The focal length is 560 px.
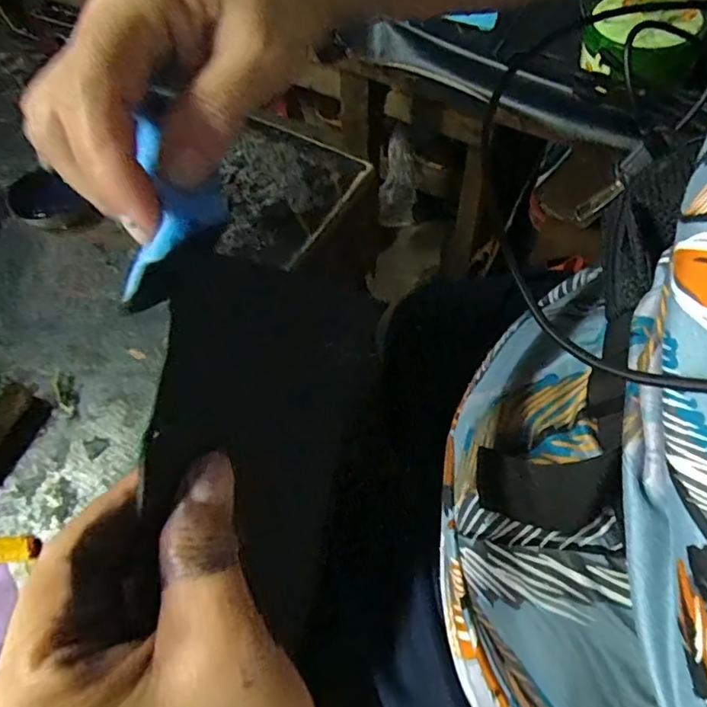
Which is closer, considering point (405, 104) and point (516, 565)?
point (516, 565)

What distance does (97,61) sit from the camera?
0.528 feet

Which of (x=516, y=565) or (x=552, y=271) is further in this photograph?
(x=552, y=271)

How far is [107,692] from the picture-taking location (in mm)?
144

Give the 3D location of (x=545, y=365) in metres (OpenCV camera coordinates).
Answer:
(0.103, 0.005, 0.287)

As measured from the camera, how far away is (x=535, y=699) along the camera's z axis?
27.2 cm

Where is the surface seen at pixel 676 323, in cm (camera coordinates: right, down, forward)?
(12.5, -1.2, 20.0)

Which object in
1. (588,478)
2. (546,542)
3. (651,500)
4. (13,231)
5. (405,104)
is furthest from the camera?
(405,104)

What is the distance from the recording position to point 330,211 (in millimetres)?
305

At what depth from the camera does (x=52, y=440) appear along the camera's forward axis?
25.8cm

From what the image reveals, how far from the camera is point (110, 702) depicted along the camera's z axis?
14.3 cm

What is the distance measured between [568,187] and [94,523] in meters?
0.811

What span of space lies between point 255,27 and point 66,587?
165 millimetres

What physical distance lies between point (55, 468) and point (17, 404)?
32 millimetres

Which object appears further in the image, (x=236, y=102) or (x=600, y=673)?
(x=600, y=673)

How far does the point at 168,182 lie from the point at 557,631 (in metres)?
0.246

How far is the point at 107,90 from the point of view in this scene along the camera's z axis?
0.531 ft

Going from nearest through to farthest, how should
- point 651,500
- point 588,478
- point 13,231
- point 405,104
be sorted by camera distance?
point 651,500, point 588,478, point 13,231, point 405,104

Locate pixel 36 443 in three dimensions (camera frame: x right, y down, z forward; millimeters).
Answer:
(-126, 35, 259)

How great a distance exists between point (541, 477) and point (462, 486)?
8.2cm

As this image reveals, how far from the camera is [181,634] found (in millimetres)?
157

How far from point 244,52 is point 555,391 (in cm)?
20.7

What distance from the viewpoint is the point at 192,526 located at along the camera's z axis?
0.175 metres
